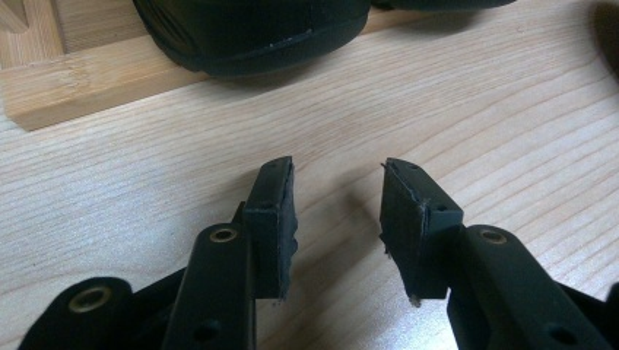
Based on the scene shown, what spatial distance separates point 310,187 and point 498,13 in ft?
0.452

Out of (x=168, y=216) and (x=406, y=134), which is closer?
(x=168, y=216)

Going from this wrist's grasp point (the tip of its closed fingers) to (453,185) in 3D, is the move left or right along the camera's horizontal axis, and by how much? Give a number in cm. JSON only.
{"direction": "right", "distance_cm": 4.5}

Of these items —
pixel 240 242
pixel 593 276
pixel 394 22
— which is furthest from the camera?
pixel 394 22

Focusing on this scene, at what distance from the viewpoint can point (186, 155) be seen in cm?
11.4

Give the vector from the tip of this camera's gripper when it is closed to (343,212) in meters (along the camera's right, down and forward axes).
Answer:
(0.002, 0.006, -0.001)

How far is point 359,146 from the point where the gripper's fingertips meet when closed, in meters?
0.023

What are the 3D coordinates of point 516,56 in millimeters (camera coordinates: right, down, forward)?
(99, -57, 151)

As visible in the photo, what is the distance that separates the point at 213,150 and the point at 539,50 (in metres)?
0.161

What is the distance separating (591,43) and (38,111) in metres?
0.245

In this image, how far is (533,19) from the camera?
16.2 cm

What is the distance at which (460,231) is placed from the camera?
6.9 centimetres

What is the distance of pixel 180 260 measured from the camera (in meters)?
0.101

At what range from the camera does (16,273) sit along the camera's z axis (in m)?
0.095

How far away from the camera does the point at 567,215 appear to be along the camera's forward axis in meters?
0.121

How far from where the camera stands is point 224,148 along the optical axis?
117 mm

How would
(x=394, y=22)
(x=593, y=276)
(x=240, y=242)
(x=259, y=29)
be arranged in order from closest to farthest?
(x=240, y=242), (x=259, y=29), (x=593, y=276), (x=394, y=22)

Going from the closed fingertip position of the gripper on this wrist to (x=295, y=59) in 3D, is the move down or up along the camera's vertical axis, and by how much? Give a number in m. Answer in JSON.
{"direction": "up", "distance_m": 0.045}

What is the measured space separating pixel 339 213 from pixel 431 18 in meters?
0.112

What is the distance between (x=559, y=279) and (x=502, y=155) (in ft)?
0.161

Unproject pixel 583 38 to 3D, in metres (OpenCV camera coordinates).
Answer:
(0.139, -0.070, 0.160)

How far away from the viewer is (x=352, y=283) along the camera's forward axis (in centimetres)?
10.3

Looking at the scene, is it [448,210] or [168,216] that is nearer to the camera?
[448,210]

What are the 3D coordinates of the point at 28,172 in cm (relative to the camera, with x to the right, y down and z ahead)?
(-9.5, -0.1, 10.6)

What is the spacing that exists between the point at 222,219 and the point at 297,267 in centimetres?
3.0

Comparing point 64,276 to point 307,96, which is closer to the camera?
point 64,276

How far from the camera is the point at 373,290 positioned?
0.103m
